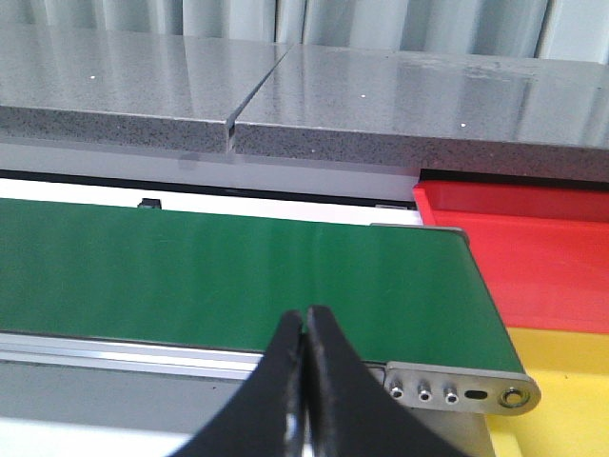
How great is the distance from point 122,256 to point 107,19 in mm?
978

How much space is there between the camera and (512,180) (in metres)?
0.55

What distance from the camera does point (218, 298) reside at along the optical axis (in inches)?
11.46

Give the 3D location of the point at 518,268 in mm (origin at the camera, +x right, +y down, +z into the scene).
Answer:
(212, 49, 461)

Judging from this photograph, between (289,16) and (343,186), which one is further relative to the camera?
(289,16)

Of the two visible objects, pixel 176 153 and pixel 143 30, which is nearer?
pixel 176 153

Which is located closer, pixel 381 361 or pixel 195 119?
pixel 381 361

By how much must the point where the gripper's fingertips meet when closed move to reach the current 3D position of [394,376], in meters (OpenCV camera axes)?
(0.046, 0.052, 0.132)

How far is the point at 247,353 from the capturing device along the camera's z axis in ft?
0.83

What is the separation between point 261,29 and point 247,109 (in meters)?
0.57

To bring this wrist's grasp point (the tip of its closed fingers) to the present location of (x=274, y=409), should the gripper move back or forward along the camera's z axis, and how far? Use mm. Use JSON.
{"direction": "back", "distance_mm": 45}

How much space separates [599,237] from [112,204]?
0.55 m

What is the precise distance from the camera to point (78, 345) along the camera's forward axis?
0.26 metres

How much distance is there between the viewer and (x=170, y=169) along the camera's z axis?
0.57 m

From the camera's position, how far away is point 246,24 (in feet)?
3.49

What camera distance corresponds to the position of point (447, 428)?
0.27 meters

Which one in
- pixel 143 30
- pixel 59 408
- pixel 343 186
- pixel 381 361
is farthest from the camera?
pixel 143 30

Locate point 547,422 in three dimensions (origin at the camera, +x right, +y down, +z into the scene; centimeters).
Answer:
(16.0, 13.3, 30.7)

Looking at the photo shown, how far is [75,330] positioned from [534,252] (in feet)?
1.41

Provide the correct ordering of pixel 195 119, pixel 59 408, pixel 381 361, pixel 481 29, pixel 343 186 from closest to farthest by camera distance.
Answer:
pixel 381 361 < pixel 59 408 < pixel 195 119 < pixel 343 186 < pixel 481 29

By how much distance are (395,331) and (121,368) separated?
0.15m

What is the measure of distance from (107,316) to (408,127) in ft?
1.28

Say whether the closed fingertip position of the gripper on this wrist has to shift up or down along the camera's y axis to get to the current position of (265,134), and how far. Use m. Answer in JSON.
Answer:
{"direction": "up", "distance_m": 0.125}

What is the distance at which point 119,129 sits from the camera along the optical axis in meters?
0.53

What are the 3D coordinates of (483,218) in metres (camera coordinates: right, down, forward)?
(0.213, 0.001, 0.549)

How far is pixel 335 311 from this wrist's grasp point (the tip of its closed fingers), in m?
0.17

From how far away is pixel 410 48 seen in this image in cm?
109.2
